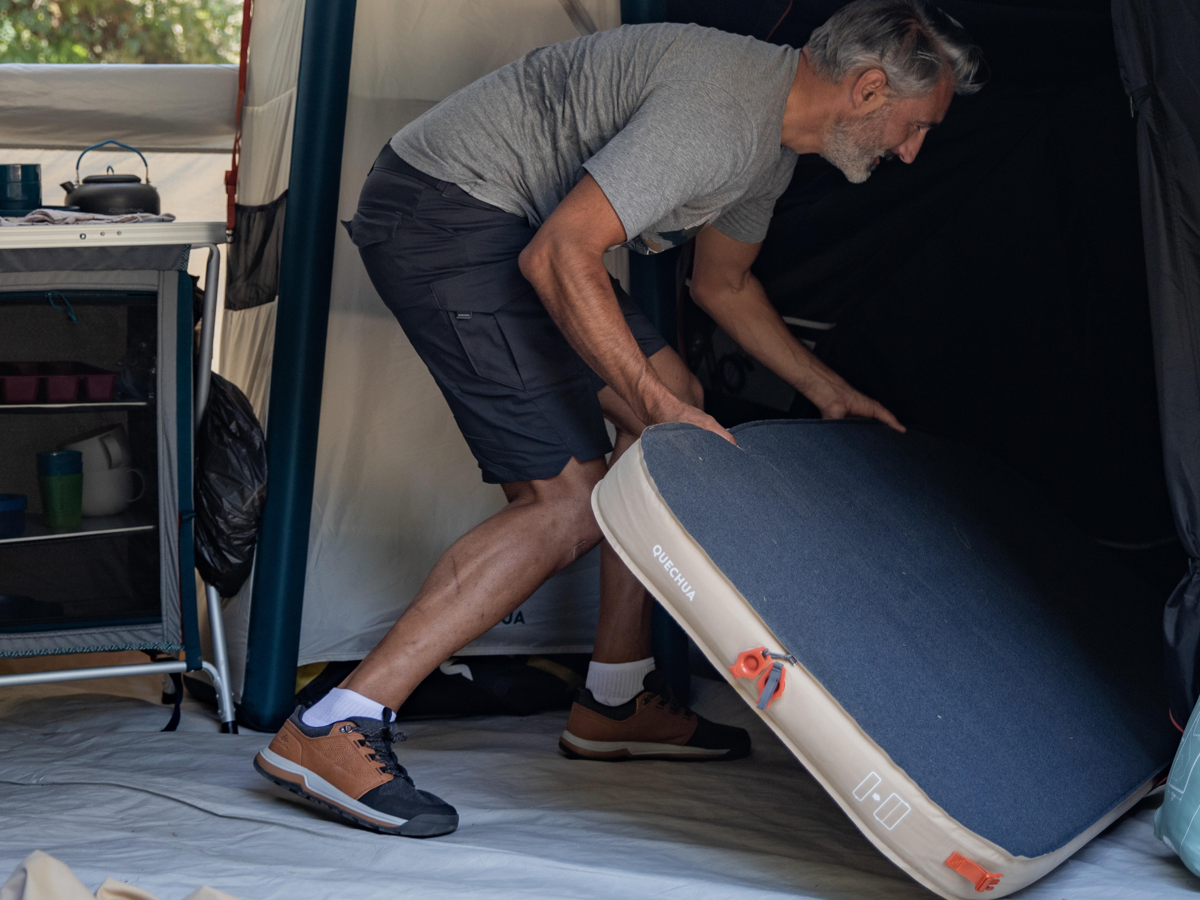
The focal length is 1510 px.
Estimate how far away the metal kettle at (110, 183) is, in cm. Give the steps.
Edges: (61, 187), (155, 187)
Real span ~ 21.7 cm
Span in pixels = 155 - 61 = 94 px
Depth = focal length * real span / span in pixels = 1510 * 21.7 / 94 = 348.6 cm
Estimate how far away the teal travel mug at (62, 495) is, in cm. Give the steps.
Edges: (59, 449), (65, 531)
Real span ~ 17.5 cm
Span in pixels = sqrt((65 - 59)**2 + (531 - 449)**2) = 82 px
Depth = focal length * real span / span in pixels = 1510 * 17.5 / 82 = 322.3 cm
